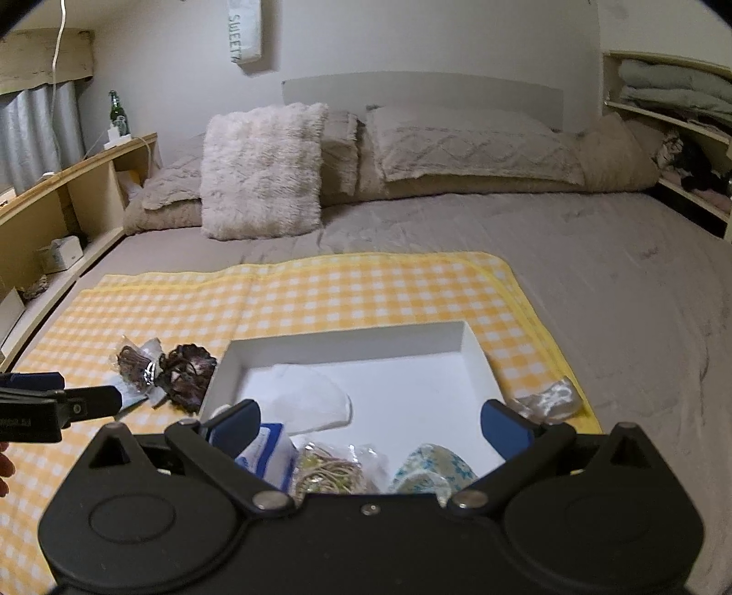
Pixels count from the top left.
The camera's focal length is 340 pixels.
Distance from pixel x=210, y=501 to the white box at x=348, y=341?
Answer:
Somewhere around 39.6 centimetres.
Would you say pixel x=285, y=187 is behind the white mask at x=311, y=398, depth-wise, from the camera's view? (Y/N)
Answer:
Y.
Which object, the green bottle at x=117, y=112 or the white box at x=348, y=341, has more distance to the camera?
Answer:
Farther: the green bottle
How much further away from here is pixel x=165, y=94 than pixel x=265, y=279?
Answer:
Pixel x=165, y=94 is 30.4 centimetres farther back.
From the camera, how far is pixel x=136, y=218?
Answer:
Its depth is about 89.1 centimetres.
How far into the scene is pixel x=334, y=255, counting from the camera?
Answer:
It's 70.1 centimetres away.
